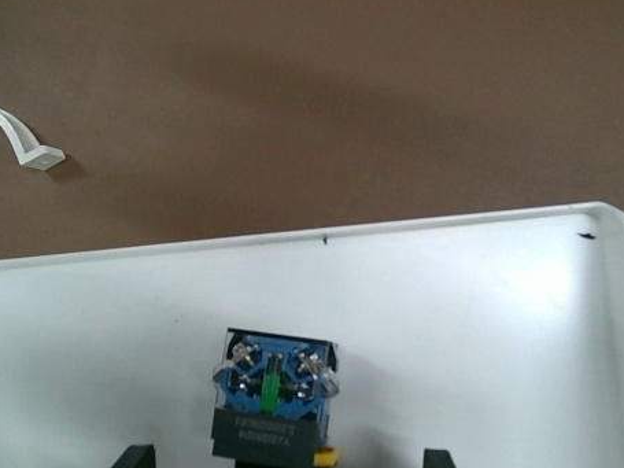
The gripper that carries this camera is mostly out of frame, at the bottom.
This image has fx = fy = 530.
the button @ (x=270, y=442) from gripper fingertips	11 mm
